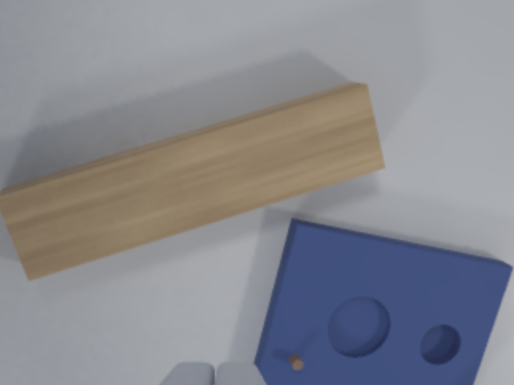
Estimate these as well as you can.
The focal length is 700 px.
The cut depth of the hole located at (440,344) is 0.006 m.
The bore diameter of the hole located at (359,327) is 0.028 m.
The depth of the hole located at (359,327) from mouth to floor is 0.004 m.
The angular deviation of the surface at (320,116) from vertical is 90 deg.
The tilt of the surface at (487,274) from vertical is 90 deg.
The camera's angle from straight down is 16 deg.
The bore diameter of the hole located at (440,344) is 0.019 m.
